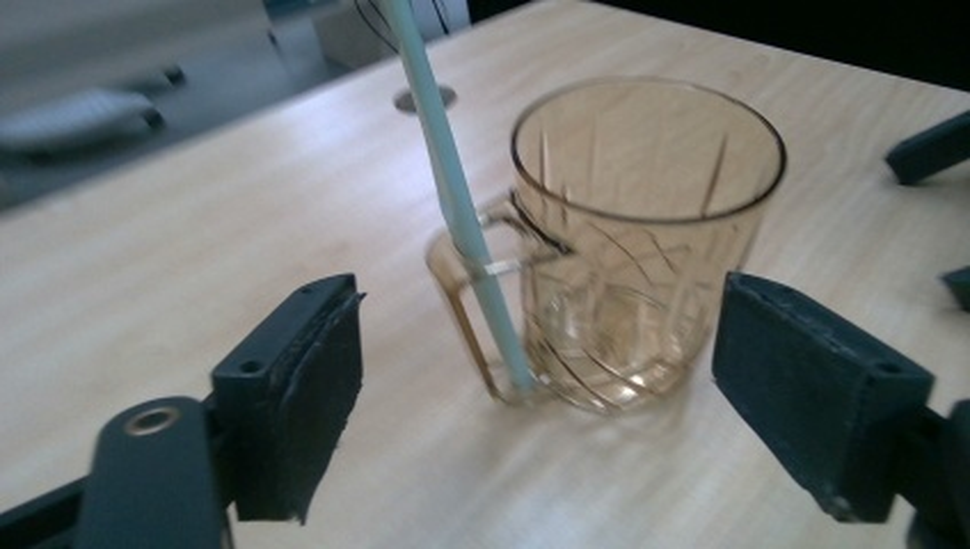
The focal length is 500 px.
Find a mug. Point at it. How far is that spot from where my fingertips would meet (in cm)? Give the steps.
Where the fingertips would meet: pixel (530, 303), depth ≈ 11.2 cm
Mug: pixel (650, 229), depth ≈ 12.2 cm
Ahead = object depth - fingertip depth = 12.2 - 11.2 = 1.0 cm
Right of the fingertips ≈ 3.1 cm
Down from the fingertips ≈ -1.7 cm
Straight-line distance = √(ahead² + right² + down²) = √(1.0² + 3.1² + (-1.7)²) = 3.7 cm
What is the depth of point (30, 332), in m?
0.242
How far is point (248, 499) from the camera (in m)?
0.068
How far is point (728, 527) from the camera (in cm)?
16.0
